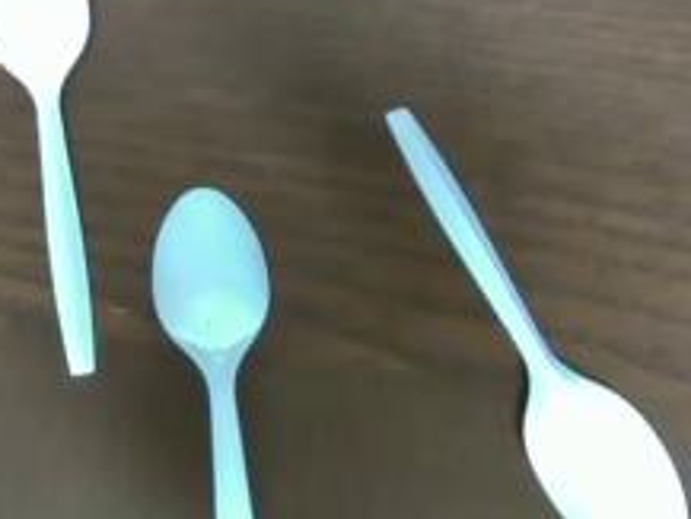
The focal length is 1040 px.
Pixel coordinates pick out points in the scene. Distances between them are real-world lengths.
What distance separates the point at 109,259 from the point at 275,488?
0.093 metres

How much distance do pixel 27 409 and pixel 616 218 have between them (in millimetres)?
200

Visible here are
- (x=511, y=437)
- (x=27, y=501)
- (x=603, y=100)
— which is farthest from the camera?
(x=603, y=100)

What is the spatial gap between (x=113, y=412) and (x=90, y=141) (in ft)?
0.321

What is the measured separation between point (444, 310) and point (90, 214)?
0.395 feet

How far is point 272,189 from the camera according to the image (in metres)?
0.353

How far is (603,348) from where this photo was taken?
0.341 meters

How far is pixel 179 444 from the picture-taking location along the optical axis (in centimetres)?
31.6

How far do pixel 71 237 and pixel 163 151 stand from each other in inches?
1.75

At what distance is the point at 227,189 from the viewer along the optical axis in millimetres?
351

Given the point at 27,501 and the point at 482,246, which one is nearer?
the point at 27,501

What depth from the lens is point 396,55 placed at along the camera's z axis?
1.238 ft

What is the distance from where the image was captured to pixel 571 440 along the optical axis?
1.047 feet

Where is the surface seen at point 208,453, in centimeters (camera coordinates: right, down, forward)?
(-4.3, 6.0, 31.6)

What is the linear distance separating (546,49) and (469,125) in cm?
4.1

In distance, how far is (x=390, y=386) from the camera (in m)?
0.330

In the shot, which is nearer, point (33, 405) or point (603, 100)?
point (33, 405)

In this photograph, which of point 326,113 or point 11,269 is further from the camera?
point 326,113

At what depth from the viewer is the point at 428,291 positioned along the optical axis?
343 mm

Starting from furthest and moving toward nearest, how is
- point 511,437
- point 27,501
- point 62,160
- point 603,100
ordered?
point 603,100, point 62,160, point 511,437, point 27,501

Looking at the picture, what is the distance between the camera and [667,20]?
391 millimetres

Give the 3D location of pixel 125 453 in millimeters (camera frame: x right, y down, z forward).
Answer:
(-68, 60, 313)

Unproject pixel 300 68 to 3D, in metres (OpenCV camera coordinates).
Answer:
(-0.017, -0.067, 0.372)
